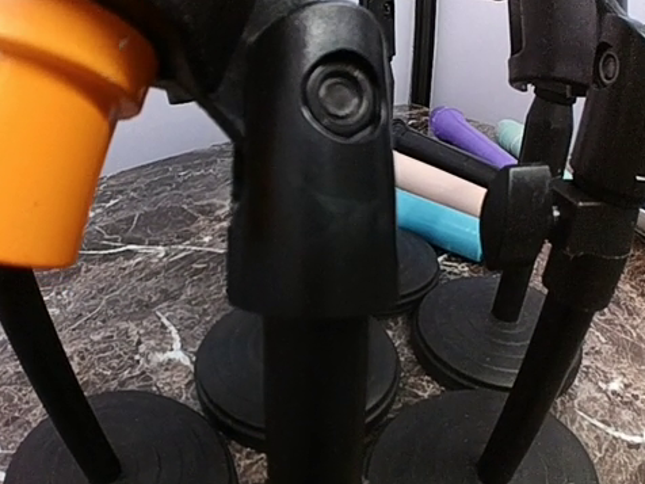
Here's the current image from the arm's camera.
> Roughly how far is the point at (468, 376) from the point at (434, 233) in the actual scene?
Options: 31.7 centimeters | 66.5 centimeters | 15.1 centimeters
15.1 centimeters
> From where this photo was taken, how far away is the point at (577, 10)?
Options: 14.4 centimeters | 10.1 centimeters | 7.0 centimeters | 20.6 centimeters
10.1 centimeters
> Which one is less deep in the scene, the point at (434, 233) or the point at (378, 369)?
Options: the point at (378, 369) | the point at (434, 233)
the point at (378, 369)
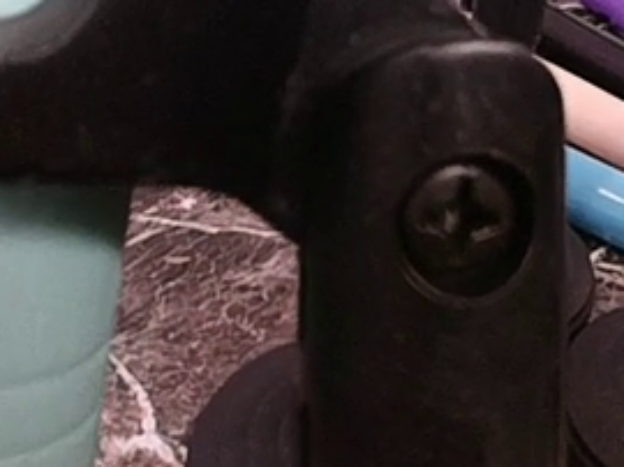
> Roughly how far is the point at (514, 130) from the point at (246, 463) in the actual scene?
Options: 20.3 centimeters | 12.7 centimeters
20.3 centimeters
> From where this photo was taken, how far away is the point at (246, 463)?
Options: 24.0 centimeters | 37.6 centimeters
24.0 centimeters
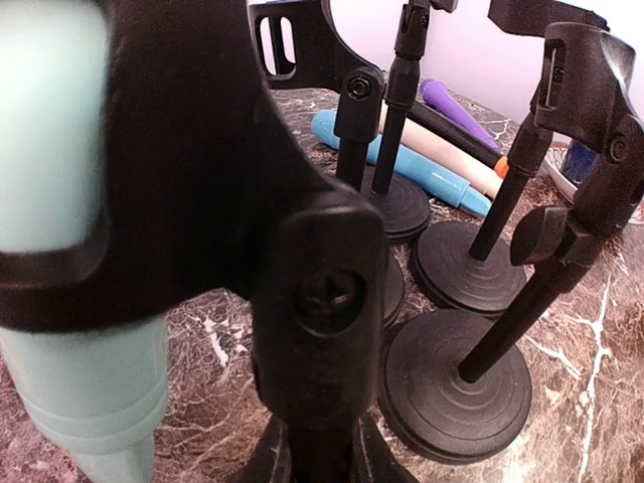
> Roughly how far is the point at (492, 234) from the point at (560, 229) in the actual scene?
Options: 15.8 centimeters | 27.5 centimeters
15.8 centimeters
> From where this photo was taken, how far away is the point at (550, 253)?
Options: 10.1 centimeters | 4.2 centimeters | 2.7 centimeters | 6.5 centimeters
10.1 centimeters
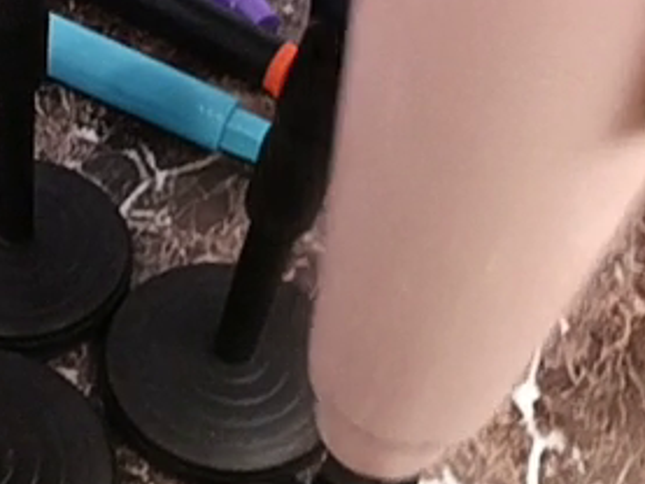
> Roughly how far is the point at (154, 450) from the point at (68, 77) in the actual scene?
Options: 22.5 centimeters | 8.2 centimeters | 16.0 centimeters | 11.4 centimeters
22.5 centimeters
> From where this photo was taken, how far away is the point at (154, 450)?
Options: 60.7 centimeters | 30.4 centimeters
30.4 centimeters
